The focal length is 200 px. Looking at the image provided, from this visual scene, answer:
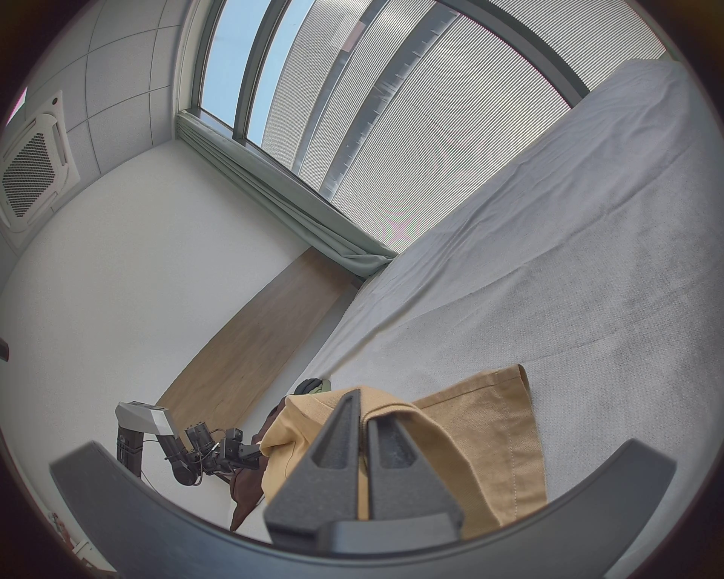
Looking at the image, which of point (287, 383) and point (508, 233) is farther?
point (287, 383)

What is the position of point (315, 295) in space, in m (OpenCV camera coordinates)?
(-0.292, 0.033, 1.218)

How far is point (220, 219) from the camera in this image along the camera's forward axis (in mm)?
1133

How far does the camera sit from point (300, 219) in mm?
1187

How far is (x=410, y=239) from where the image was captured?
1.15m

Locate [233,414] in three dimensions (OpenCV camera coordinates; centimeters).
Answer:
(-60.5, 58.3, 72.7)

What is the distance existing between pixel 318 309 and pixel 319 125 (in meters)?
1.11

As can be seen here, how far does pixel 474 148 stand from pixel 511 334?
0.93 m

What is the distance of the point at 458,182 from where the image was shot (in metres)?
0.83

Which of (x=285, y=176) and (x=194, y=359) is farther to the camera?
(x=285, y=176)

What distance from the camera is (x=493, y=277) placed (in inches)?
10.63

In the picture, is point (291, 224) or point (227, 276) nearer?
point (227, 276)

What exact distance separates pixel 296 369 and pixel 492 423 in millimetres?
1021

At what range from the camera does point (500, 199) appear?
1.422 ft

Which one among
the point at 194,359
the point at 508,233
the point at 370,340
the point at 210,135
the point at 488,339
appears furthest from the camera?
the point at 210,135

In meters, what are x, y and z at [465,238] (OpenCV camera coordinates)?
(0.276, -0.137, 0.471)

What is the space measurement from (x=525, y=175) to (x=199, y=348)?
1478mm

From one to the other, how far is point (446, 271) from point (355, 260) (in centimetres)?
83.9

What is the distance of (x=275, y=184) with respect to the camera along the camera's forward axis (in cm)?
110.7

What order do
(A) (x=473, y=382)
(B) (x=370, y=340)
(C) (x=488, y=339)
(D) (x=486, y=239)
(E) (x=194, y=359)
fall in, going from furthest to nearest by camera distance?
(E) (x=194, y=359) > (B) (x=370, y=340) > (D) (x=486, y=239) > (C) (x=488, y=339) > (A) (x=473, y=382)

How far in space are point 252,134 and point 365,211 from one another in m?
1.15

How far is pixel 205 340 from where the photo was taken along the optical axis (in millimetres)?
842

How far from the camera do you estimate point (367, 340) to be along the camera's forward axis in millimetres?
533
